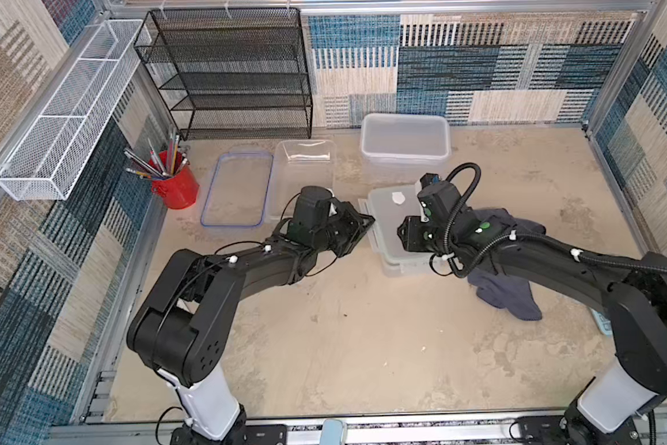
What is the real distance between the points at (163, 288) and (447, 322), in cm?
58.5
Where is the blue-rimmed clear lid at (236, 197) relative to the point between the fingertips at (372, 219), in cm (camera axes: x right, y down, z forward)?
-34.6, -3.8, 17.9
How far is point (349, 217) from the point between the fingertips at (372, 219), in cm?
10.8
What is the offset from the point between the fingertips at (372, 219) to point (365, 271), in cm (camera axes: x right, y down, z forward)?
-1.6, 11.8, 3.2
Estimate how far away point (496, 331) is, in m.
0.876
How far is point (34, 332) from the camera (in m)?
0.749
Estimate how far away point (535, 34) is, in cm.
104.9
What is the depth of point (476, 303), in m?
0.915
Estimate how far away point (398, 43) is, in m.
1.067
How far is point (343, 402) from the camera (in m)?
0.799
